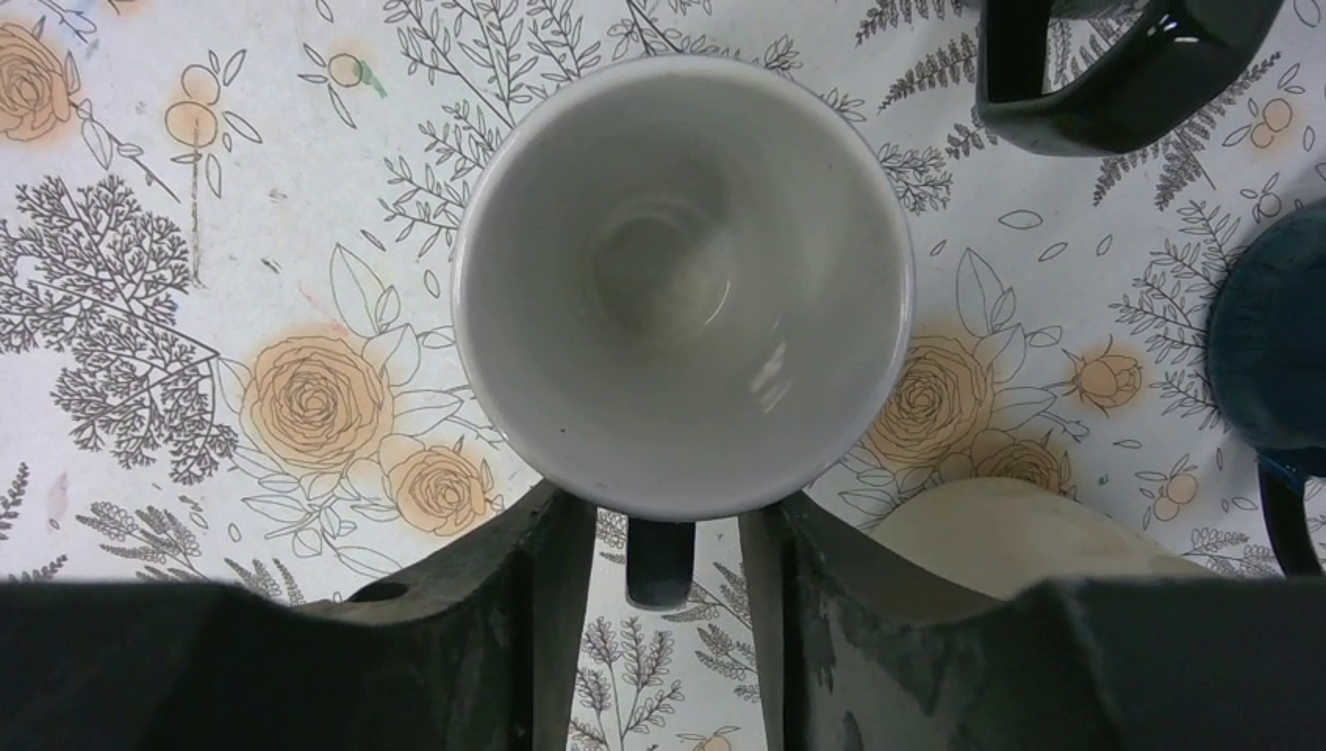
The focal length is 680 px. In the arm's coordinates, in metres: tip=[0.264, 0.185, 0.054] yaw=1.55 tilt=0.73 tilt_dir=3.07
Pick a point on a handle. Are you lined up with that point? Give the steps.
Handle: at (660, 576)
Where the gripper would land if lowered vertically: (665, 466)
Offset right in the image ≈ -0.002 m
Offset up in the image ≈ -0.017 m
Image right, in the arm's axes = (cos(yaw), sin(yaw)) = (cos(1.55), sin(1.55)) = (0.021, 1.000)
Image up, in the arm's axes = (-sin(yaw), cos(yaw)) = (-1.000, 0.021)
Move = offset right · image right + offset up · image up = -0.002 · (0.021, 1.000) + (-0.017) · (-1.000, 0.021) = (0.017, -0.002) m
New position = tip + move = (0.264, 0.185) + (0.017, -0.002) = (0.281, 0.183) m
Length of the move = √(0.017² + (-0.002)²) = 0.017 m
Lined up (within 0.02 m)? 0.017 < 0.02, so yes
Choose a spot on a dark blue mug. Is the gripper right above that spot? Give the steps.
Dark blue mug: at (1276, 329)
Where the gripper would land if lowered vertically: (665, 466)
Offset right in the image ≈ 0.160 m
Offset up in the image ≈ 0.028 m
Image right, in the arm's axes = (cos(yaw), sin(yaw)) = (cos(1.55), sin(1.55)) = (0.021, 1.000)
Image up, in the arm's axes = (-sin(yaw), cos(yaw)) = (-1.000, 0.021)
Move = offset right · image right + offset up · image up = 0.160 · (0.021, 1.000) + 0.028 · (-1.000, 0.021) = (-0.025, 0.161) m
New position = tip + move = (0.264, 0.185) + (-0.025, 0.161) = (0.239, 0.346) m
Length of the move = √((-0.025)² + 0.161²) = 0.163 m
Lined up (within 0.02 m)? 0.163 ≥ 0.02, so no
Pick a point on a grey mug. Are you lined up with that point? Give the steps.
Grey mug: at (682, 291)
Where the gripper would land if lowered vertically: (665, 466)
Offset right in the image ≈ 0.004 m
Offset up in the image ≈ 0.038 m
Image right, in the arm's axes = (cos(yaw), sin(yaw)) = (cos(1.55), sin(1.55)) = (0.021, 1.000)
Image up, in the arm's axes = (-sin(yaw), cos(yaw)) = (-1.000, 0.021)
Move = offset right · image right + offset up · image up = 0.004 · (0.021, 1.000) + 0.038 · (-1.000, 0.021) = (-0.038, 0.005) m
New position = tip + move = (0.264, 0.185) + (-0.038, 0.005) = (0.226, 0.190) m
Length of the move = √((-0.038)² + 0.005²) = 0.038 m
Lined up (within 0.02 m)? 0.038 ≥ 0.02, so no
